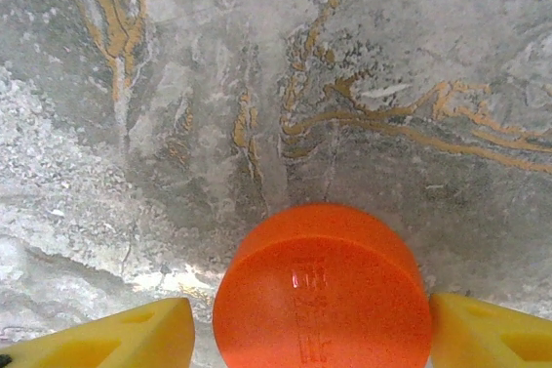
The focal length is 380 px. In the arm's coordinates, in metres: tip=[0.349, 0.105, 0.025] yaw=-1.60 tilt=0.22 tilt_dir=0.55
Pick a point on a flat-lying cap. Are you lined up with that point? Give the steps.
Flat-lying cap: pixel (322, 310)
Going straight down, the gripper lands at: (309, 313)
Offset right in the image ≈ 0.004 m
Offset up in the image ≈ 0.007 m
Image right, in the arm's axes = (cos(yaw), sin(yaw)) = (cos(-1.60), sin(-1.60)) = (-0.029, -1.000)
Image up, in the arm's axes = (-sin(yaw), cos(yaw)) = (1.000, -0.029)
Move = offset right · image right + offset up · image up = 0.004 · (-0.029, -1.000) + 0.007 · (1.000, -0.029) = (0.007, -0.004) m
Target = tip + move = (0.349, 0.105) + (0.007, -0.004) = (0.356, 0.101) m
Distance to move = √(0.007² + (-0.004)²) = 0.008 m
Lined up (within 0.02 m)? 0.008 < 0.02, so yes
